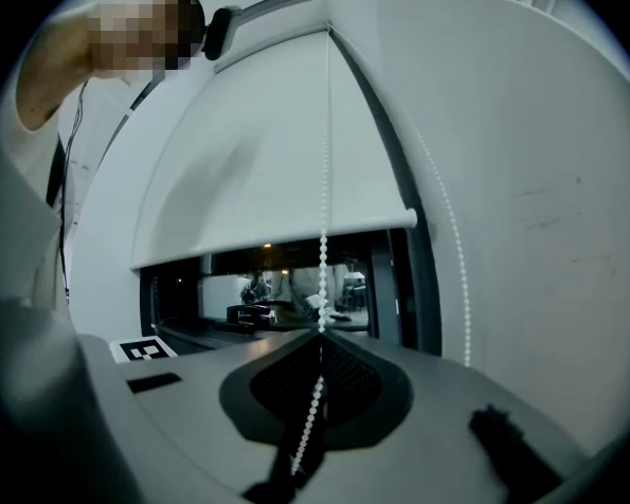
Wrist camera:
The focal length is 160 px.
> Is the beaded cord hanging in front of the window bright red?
No, it's white.
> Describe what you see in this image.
A fisheye view shows a pale roller blind partly lowered over a dark window, with white beaded cords hanging down, a black-and-white marker at the lower left, and a person with a blurred face at the upper left.
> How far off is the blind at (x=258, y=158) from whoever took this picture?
26.8 centimeters.
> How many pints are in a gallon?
There are 8 pints in a gallon.
